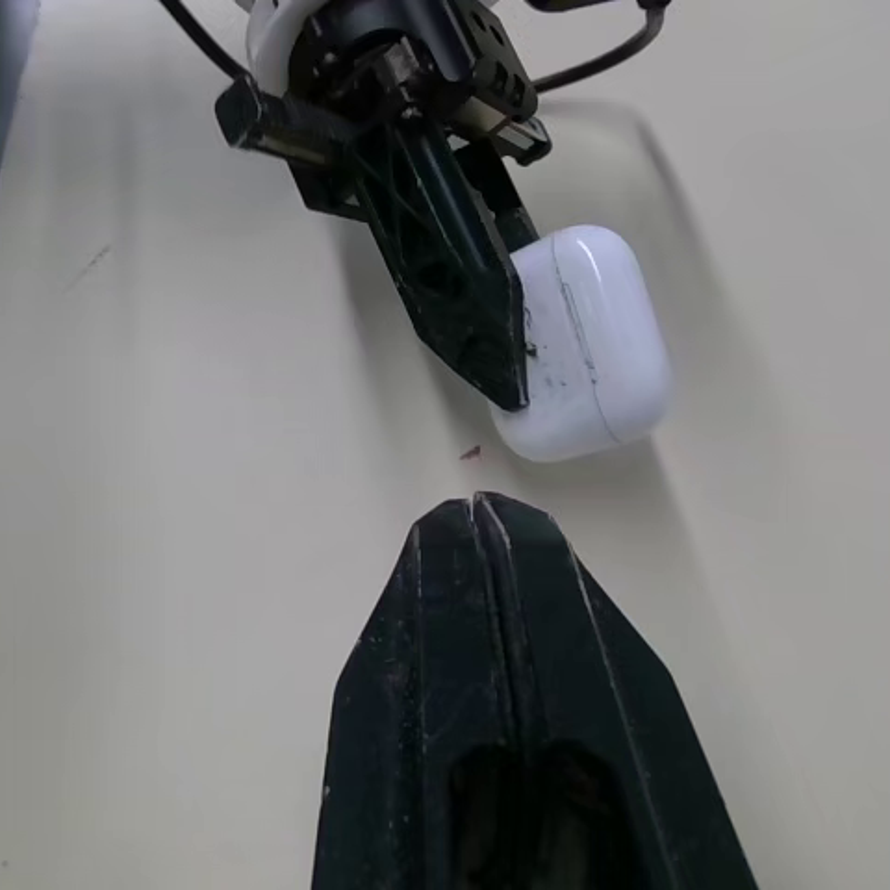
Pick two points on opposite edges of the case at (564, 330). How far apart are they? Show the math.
Physical size ≈ 5.2 cm
Edge pixels: (538, 239), (599, 452)
Size in the image = √((599 - 538)² + (452 - 239)²) = 222 px
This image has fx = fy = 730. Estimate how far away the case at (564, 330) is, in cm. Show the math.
Depth = focal length × physical size / size in the image = 730 × 5.2 / 222 = 17.1 cm
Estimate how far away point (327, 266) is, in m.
0.25
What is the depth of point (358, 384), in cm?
23.1
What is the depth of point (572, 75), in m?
0.29
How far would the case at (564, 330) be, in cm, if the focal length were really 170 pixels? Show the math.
Depth = focal length × physical size / size in the image = 170 × 5.2 / 222 = 4.0 cm
